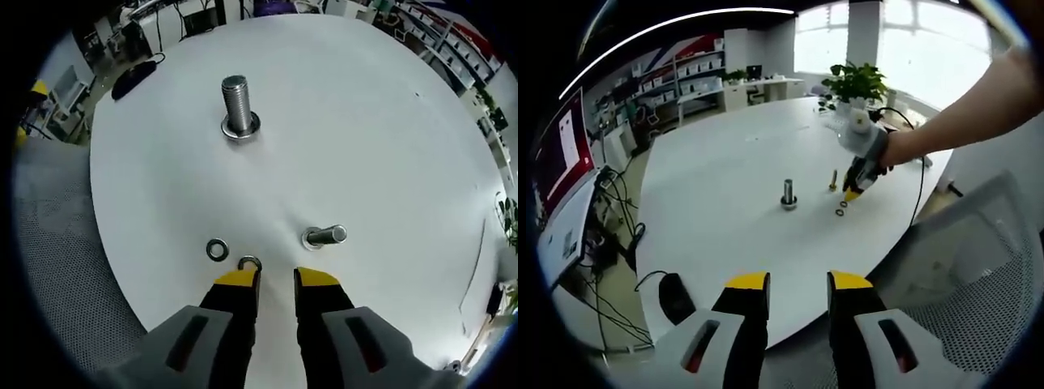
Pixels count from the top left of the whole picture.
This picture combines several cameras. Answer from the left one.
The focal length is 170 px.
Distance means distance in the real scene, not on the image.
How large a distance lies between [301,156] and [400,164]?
0.423 feet

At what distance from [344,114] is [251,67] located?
0.154 metres

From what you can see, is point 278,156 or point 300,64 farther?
point 300,64

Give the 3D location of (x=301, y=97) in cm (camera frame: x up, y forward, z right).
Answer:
(11.8, 18.3, 4.0)

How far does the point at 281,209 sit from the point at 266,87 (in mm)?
157

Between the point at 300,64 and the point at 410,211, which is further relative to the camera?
the point at 300,64

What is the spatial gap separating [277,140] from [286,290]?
0.137 metres

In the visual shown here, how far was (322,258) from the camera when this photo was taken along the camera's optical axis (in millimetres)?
132

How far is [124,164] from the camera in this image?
0.157m

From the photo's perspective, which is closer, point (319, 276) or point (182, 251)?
point (319, 276)

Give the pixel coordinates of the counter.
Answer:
[388, 137]

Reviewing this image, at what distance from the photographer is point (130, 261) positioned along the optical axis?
125mm

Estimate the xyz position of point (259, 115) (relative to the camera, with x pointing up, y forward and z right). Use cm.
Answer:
(8.6, 17.3, -1.0)

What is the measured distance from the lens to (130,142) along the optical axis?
16.6 cm

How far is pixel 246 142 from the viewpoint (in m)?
0.162

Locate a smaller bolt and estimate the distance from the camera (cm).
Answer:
(326, 236), 8.9 cm

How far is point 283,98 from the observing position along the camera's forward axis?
0.597 ft

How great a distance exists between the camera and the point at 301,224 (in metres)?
0.140

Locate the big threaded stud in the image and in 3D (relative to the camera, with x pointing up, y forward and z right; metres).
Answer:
(236,104), at (0.070, 0.118, -0.025)

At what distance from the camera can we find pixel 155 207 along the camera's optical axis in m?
0.142
